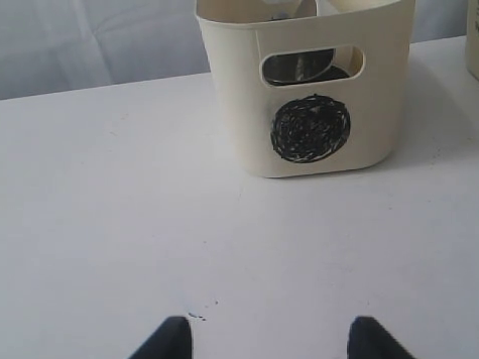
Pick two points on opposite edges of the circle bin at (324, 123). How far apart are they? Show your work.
Physical size ≈ 14.4 cm
Edges: (216, 88), (403, 88)
Apparent size = 403 - 216 = 187 px
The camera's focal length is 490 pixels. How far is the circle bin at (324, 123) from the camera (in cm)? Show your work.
Distance from the camera = focal length × physical size / apparent size = 490 × 14.4 / 187 = 37.7 cm
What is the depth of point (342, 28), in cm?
33.1
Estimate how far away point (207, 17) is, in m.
0.387
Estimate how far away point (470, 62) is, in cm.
55.2
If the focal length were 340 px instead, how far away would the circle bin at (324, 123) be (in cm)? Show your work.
Distance from the camera = focal length × physical size / apparent size = 340 × 14.4 / 187 = 26.2 cm
